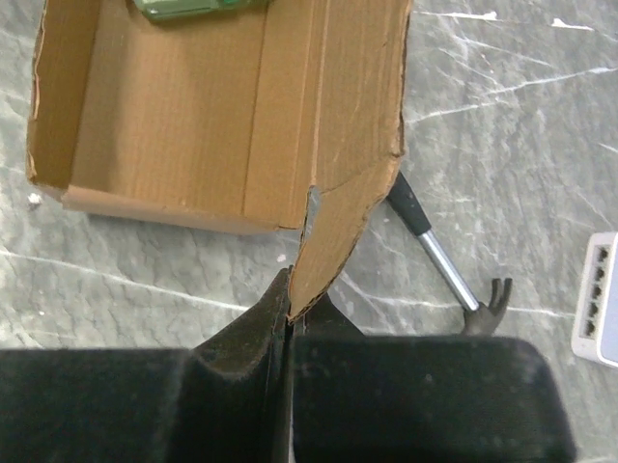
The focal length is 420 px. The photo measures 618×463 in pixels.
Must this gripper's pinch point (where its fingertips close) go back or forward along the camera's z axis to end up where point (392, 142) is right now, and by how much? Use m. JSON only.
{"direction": "back", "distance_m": 0.073}

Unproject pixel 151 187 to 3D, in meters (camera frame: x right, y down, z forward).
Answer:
(-0.084, -0.023, 0.223)

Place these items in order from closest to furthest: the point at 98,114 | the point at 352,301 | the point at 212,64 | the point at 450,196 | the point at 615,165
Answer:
the point at 98,114 < the point at 212,64 < the point at 352,301 < the point at 450,196 < the point at 615,165

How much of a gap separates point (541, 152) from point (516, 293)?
0.378 ft

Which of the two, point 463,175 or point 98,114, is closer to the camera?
point 98,114

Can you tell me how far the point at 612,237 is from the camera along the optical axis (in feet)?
1.06

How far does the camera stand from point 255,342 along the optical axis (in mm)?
83

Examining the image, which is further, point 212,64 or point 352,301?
point 352,301

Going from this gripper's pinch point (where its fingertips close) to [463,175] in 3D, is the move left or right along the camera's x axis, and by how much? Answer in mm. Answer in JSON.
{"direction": "right", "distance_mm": 115}

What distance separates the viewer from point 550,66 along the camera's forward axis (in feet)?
1.11

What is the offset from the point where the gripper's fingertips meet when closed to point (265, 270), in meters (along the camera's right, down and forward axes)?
(-0.023, 0.005, 0.097)

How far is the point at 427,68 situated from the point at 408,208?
4.24 inches

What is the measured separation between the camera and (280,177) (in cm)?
22.0

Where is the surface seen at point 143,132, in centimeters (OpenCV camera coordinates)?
(-8.9, -5.3, 22.5)

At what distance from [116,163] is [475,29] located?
0.899ft

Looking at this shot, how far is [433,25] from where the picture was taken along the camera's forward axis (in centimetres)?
30.1

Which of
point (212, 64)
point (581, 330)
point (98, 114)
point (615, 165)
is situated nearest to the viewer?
point (98, 114)

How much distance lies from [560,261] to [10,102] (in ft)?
1.24

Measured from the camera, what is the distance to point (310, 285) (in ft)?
0.34

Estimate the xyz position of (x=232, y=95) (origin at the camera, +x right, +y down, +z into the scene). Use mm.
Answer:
(-45, -79, 243)

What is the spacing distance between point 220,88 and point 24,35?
0.10 metres

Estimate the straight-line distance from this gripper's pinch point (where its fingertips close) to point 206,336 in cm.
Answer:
10.7

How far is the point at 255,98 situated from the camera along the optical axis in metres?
0.25

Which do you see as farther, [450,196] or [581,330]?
[581,330]

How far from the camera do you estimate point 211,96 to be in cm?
23.9

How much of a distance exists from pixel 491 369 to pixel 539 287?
0.33 m

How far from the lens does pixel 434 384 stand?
32mm
